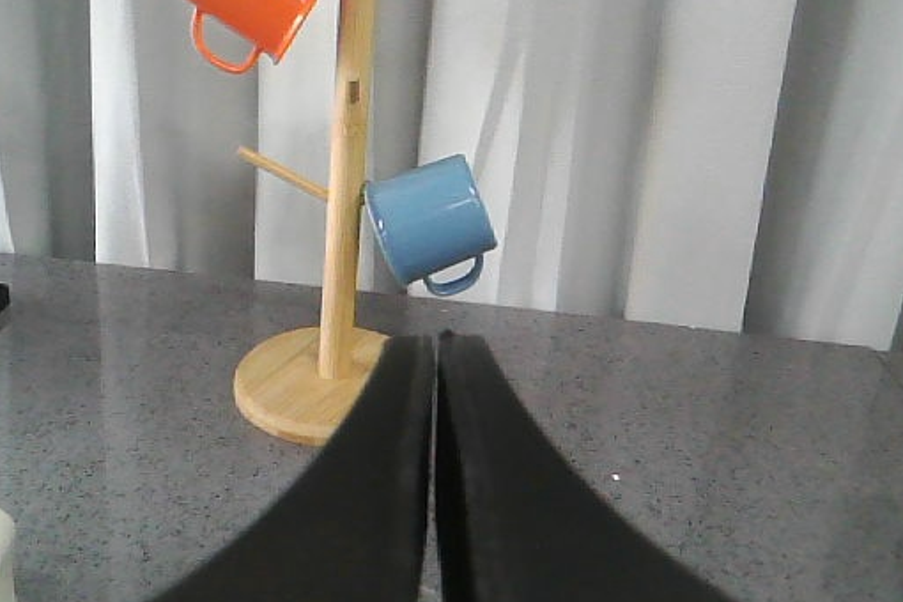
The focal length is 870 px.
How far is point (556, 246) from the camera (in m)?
0.713
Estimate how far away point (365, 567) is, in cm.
6.7
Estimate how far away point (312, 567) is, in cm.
6.7
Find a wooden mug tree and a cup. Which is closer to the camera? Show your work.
Wooden mug tree: pixel (301, 378), depth ≈ 58.5 cm
Cup: pixel (427, 213), depth ≈ 52.9 cm
Comparison: 52.9 < 58.5
Closer to the camera: cup
